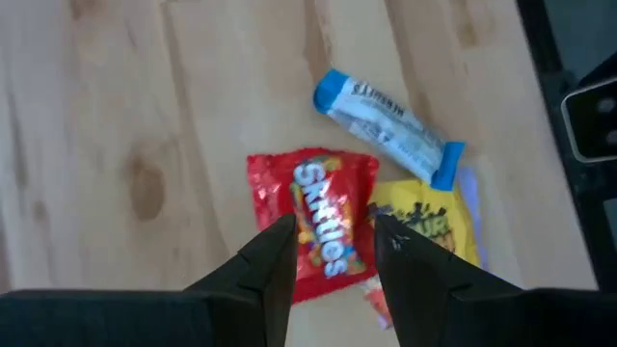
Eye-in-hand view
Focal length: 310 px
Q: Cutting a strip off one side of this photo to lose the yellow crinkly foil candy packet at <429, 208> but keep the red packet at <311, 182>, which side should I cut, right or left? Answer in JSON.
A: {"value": "right"}
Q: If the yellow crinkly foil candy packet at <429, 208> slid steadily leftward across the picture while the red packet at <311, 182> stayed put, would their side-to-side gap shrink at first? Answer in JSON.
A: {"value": "yes"}
